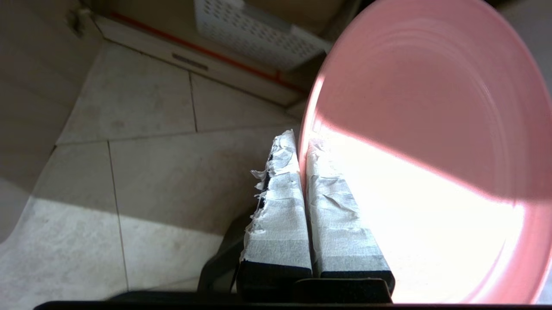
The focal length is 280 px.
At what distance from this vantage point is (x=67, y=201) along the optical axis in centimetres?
55.0

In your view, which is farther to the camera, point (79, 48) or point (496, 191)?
point (79, 48)

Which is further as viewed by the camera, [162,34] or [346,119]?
[162,34]

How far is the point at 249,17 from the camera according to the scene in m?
0.421

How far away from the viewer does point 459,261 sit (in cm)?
16.8

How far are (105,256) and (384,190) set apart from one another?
24.04 inches

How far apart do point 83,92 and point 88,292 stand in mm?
407

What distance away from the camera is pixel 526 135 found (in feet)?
0.565

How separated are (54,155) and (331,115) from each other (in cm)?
61.9

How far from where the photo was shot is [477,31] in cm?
15.3

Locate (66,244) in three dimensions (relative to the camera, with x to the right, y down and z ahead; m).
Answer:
(-0.416, 0.170, 0.547)

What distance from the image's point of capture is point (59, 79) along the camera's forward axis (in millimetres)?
442

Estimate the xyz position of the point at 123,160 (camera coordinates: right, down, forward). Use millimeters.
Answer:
(-326, 3, 589)

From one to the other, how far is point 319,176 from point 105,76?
2.079 ft

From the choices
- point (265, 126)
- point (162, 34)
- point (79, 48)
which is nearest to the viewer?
point (79, 48)

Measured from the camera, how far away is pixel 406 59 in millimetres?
154

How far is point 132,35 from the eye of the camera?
495 millimetres

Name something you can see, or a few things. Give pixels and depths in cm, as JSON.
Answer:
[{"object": "dish", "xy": [431, 108], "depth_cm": 16.4}, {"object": "white perforated basket", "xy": [258, 34], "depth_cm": 47.5}]
